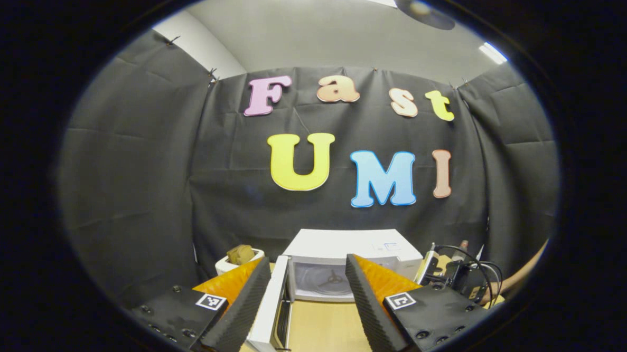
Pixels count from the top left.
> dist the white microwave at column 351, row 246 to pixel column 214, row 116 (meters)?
1.119
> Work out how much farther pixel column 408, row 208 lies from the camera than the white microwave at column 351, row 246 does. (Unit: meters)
0.319
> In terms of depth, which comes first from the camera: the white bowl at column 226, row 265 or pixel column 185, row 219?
white bowl at column 226, row 265
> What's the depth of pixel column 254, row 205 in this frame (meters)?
0.836
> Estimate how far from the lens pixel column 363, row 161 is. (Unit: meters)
0.871
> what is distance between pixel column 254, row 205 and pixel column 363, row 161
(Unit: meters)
0.632
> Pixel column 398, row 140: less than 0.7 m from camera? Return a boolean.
False
